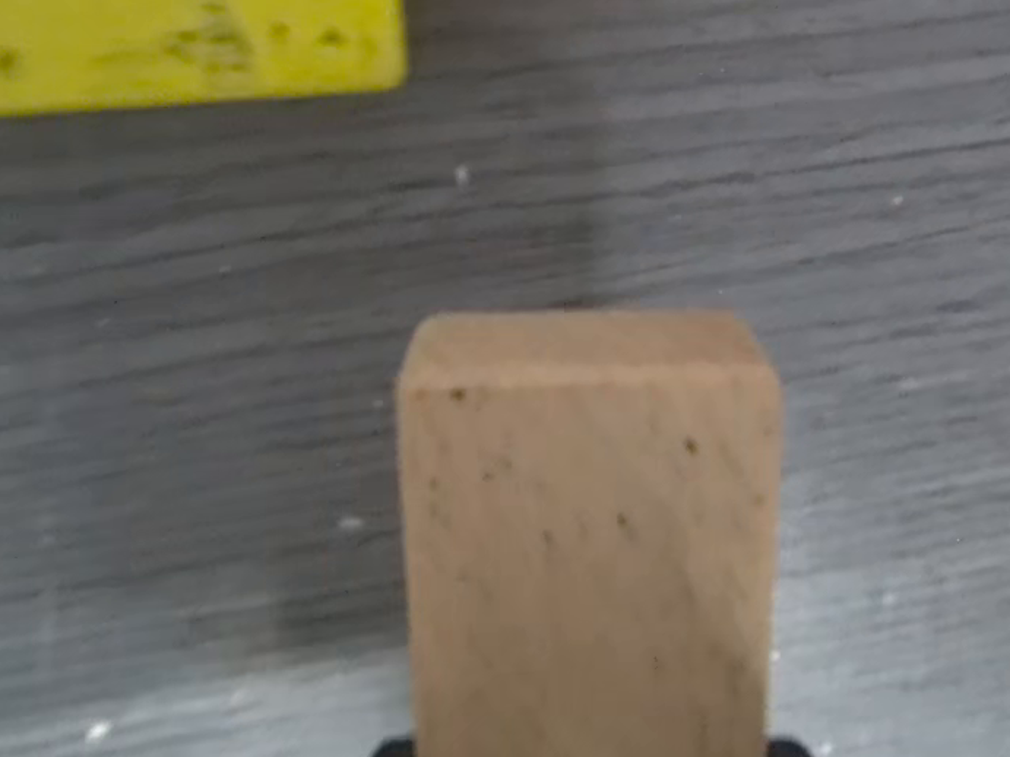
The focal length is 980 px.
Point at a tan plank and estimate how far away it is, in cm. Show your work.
Position in the image: (591, 433)
Edge pixels: (418, 736), (765, 736)
Size in the image = 765 - 418 = 347 px
True size ≈ 2.7 cm
Depth = focal length * true size / size in the image = 980 * 2.7 / 347 = 7.6 cm
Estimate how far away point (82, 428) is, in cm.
10.3
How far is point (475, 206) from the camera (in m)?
0.104
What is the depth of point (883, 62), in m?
0.108
